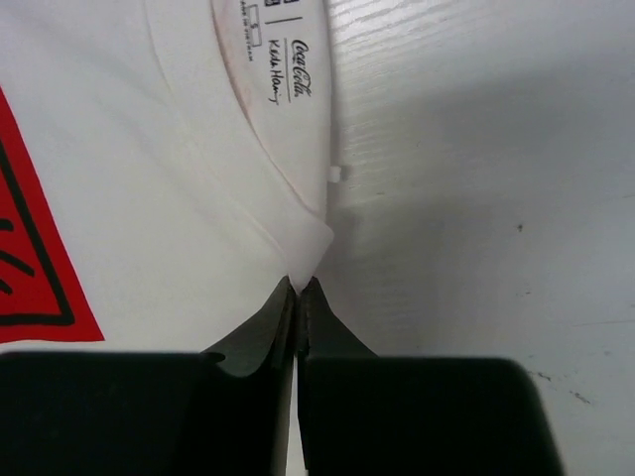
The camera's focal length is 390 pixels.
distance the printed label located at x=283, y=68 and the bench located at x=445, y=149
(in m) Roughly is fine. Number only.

0.06

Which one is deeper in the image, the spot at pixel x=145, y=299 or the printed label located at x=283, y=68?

spot at pixel x=145, y=299

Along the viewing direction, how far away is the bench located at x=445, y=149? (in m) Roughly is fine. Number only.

0.13

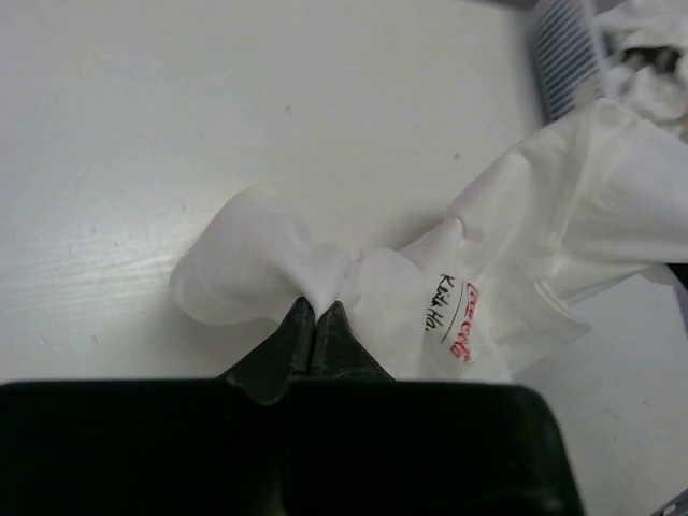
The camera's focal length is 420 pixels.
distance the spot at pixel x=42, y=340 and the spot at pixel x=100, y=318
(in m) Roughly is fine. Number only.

0.04

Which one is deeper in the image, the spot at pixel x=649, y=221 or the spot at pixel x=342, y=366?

spot at pixel x=649, y=221

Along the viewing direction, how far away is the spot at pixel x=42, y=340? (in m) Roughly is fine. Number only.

0.29

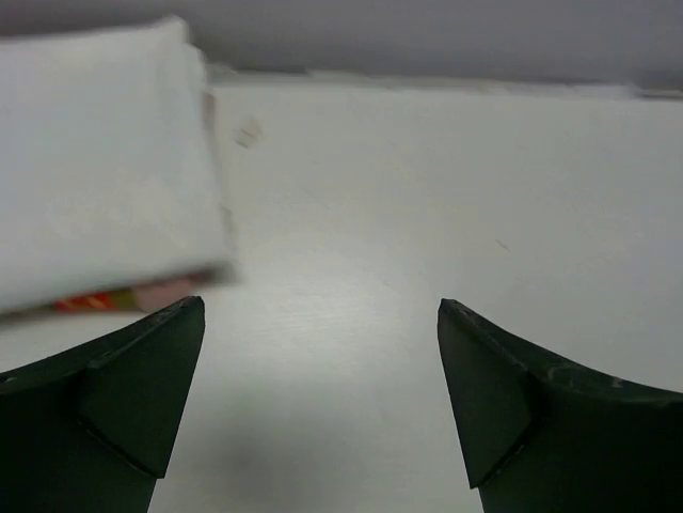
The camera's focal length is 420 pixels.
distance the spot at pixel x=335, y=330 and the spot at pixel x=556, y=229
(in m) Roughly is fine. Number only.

0.24

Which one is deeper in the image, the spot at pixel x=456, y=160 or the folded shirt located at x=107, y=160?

spot at pixel x=456, y=160

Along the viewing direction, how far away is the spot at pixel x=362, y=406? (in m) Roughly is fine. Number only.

0.34

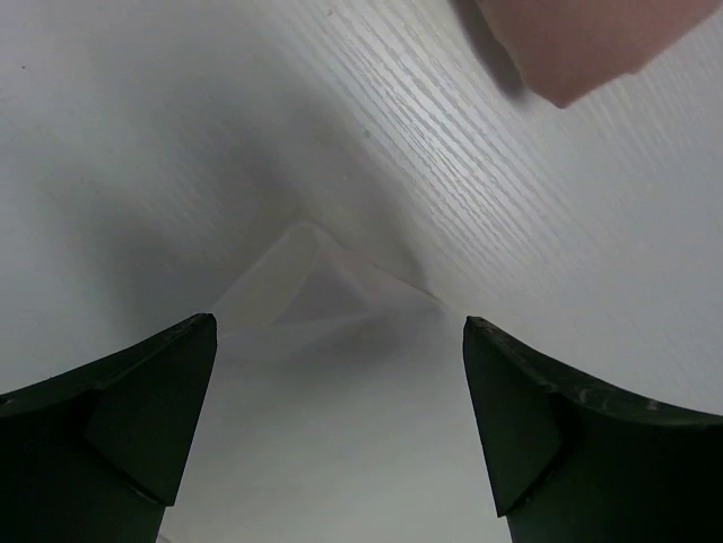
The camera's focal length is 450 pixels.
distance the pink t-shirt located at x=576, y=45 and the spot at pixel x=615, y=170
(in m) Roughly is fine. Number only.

0.07

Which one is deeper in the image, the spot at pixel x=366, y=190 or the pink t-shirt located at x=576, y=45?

spot at pixel x=366, y=190

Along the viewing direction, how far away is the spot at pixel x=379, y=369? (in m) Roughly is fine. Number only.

0.19

